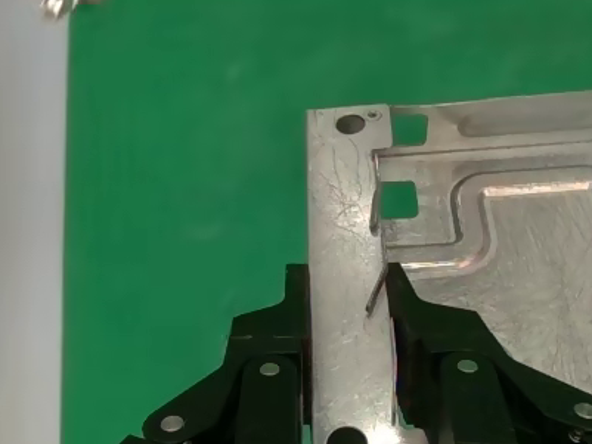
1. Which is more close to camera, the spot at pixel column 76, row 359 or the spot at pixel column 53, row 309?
The spot at pixel column 76, row 359 is closer.
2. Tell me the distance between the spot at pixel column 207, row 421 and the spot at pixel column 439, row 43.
Around 19.3 centimeters, point to point.
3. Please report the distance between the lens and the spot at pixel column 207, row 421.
Somewhere near 10.7 centimeters.
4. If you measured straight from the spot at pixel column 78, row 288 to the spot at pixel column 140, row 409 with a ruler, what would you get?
That's roughly 6.1 centimeters.
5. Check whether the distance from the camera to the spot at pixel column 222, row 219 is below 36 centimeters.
Yes
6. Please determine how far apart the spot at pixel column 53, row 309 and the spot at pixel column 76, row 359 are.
Approximately 17.9 centimeters.
